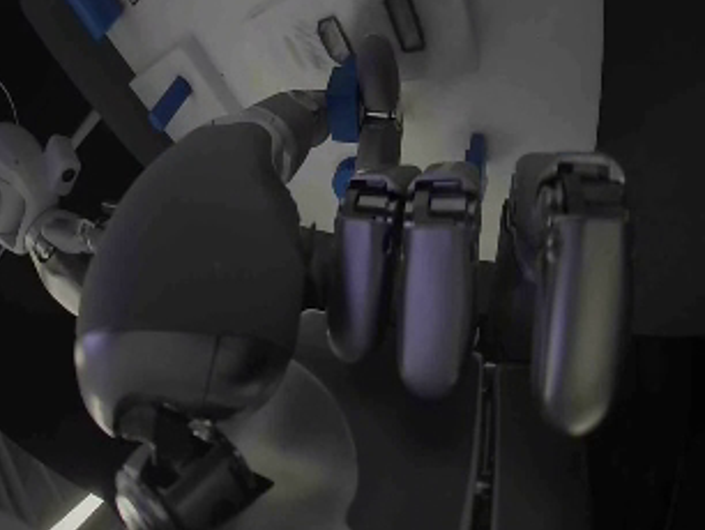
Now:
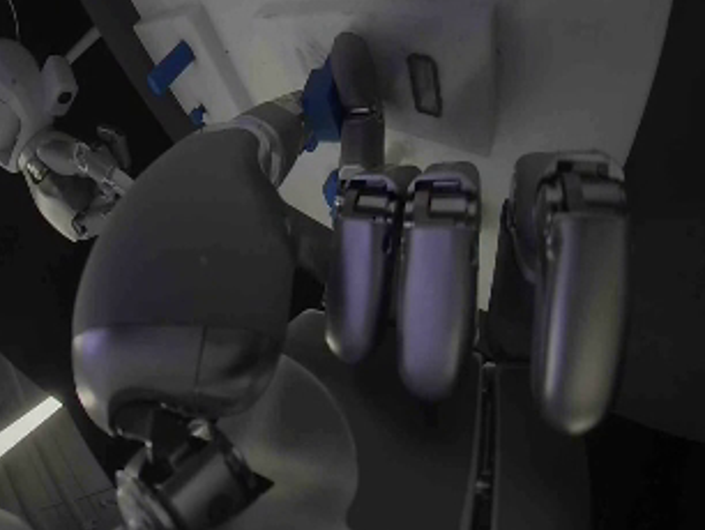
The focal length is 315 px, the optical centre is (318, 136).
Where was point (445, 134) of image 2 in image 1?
[433, 66]
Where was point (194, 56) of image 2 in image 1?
[191, 88]
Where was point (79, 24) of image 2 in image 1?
[77, 110]
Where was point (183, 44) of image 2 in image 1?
[179, 80]
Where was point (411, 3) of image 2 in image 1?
out of view
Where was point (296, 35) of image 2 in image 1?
[282, 23]
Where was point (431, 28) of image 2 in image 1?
out of view
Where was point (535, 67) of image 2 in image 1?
out of view
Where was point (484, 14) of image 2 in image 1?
out of view
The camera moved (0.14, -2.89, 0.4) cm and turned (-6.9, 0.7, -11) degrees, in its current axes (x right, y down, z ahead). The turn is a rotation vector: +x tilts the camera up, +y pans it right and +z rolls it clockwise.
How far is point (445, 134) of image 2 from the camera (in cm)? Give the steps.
Match in image 1: (433, 66)
Lens distortion: too large to triangulate
Estimated depth ≈ 12.2 cm
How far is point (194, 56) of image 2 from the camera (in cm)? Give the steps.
Match in image 1: (191, 88)
Lens distortion: too large to triangulate
Estimated depth ≈ 22.6 cm
